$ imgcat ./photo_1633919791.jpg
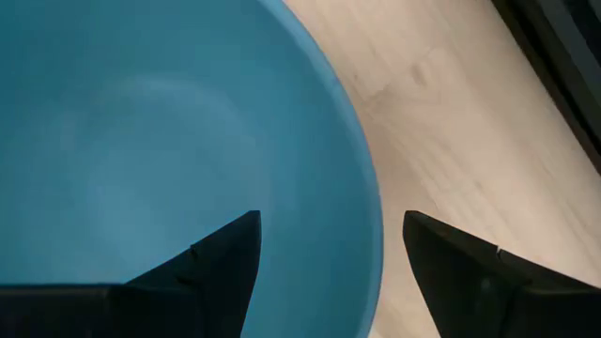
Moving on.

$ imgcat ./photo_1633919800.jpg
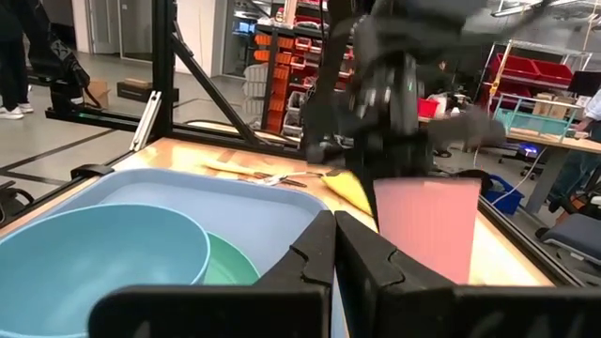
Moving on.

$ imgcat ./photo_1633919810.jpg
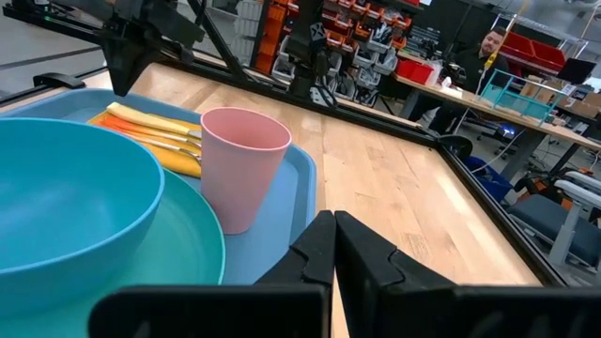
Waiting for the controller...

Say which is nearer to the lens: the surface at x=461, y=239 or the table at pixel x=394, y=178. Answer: surface at x=461, y=239
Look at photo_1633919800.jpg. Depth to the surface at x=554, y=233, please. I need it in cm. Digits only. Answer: 152.9
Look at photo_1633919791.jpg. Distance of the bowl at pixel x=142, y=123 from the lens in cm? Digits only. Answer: 13.2
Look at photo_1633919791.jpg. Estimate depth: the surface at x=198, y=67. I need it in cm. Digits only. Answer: 12.5
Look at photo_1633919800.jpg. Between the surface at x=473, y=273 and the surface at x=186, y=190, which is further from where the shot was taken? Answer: surface at x=186, y=190
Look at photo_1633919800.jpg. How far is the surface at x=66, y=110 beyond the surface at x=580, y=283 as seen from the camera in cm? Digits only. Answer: 27.2
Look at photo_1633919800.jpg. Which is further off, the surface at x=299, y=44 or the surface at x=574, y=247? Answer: surface at x=299, y=44
